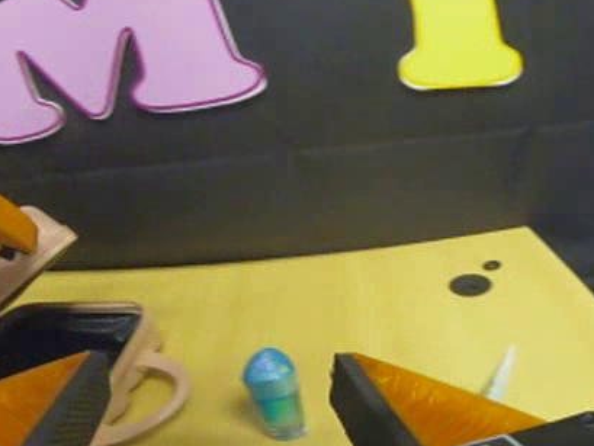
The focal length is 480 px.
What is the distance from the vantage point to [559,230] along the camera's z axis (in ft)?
2.287

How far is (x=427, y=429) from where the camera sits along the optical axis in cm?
10.5

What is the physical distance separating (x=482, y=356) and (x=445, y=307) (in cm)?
10.6

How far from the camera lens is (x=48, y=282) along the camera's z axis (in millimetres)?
705

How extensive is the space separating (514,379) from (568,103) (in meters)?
0.438

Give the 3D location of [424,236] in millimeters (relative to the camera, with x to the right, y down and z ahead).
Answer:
(194, 24, 686)

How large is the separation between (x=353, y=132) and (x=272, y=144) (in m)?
0.105

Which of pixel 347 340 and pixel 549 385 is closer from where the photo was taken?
pixel 549 385

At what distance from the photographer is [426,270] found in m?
0.634

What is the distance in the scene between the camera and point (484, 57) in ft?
1.764

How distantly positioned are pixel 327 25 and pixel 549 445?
526 mm

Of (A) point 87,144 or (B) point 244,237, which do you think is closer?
(A) point 87,144

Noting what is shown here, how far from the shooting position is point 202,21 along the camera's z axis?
481 millimetres

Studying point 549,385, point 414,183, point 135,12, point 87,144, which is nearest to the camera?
point 549,385

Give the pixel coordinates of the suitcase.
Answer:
(89, 346)

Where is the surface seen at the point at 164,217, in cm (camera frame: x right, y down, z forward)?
(-18.3, -0.8, 62.7)

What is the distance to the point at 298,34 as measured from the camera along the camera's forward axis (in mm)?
504

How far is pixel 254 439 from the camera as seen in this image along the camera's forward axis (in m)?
0.395

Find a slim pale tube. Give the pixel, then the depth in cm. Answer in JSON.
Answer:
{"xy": [501, 374], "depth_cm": 42.7}

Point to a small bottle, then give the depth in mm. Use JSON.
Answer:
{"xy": [273, 392], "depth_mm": 338}
